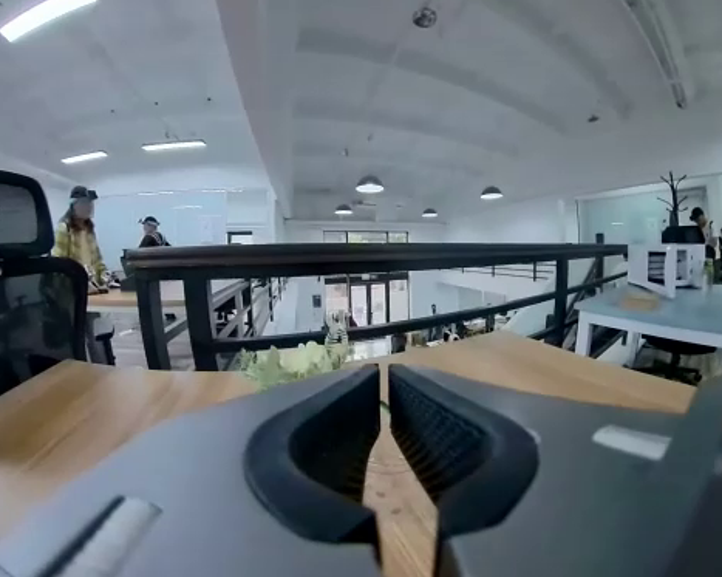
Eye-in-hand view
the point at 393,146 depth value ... 4.8 meters
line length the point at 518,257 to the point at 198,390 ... 1.0 meters
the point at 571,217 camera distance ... 4.6 meters
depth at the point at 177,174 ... 4.0 meters
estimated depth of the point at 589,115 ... 2.5 meters
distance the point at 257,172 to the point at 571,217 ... 7.9 meters
